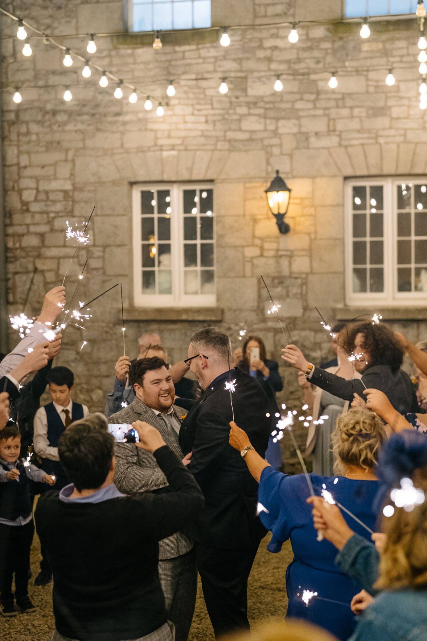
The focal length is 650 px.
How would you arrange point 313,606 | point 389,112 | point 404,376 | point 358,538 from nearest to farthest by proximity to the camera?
point 358,538 < point 313,606 < point 404,376 < point 389,112

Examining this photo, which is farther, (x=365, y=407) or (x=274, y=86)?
(x=274, y=86)

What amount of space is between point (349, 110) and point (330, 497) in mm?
6793

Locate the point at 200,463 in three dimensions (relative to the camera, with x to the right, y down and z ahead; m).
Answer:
(-0.07, 0.75, 3.41)

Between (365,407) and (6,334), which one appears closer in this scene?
(365,407)

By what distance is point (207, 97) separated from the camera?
27.9 ft

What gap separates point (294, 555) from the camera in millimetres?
2840

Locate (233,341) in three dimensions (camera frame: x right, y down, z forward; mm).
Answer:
(255, 268, 8307)

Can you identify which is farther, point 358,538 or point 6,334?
point 6,334

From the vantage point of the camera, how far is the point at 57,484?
16.5ft

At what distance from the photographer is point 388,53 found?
827 centimetres

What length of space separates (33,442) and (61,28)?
586cm

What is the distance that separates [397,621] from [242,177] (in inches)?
294

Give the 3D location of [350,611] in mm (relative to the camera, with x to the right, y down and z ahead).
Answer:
(541, 1148, 2560)

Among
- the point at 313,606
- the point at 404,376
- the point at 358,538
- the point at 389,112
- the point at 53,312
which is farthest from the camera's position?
the point at 389,112

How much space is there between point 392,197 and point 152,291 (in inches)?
133

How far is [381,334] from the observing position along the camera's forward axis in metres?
4.64

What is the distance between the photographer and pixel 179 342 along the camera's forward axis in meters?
8.51

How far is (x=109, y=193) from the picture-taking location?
8.64 meters

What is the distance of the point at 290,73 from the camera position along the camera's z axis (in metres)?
8.37

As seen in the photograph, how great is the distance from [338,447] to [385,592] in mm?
1205

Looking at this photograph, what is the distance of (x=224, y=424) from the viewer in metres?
3.44

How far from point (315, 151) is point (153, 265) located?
258 cm
